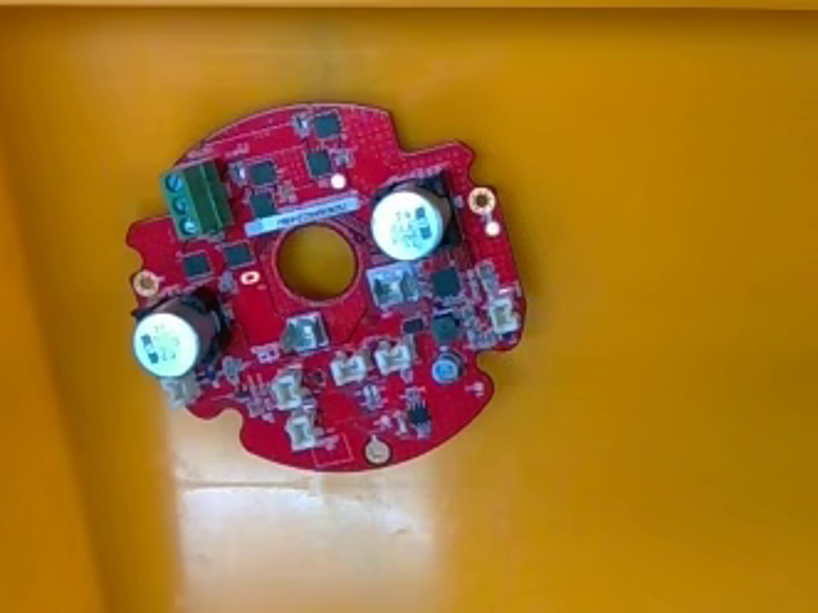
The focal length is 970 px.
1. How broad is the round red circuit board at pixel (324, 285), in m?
0.092 m or so.
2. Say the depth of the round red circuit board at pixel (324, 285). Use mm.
234 mm, roughly.
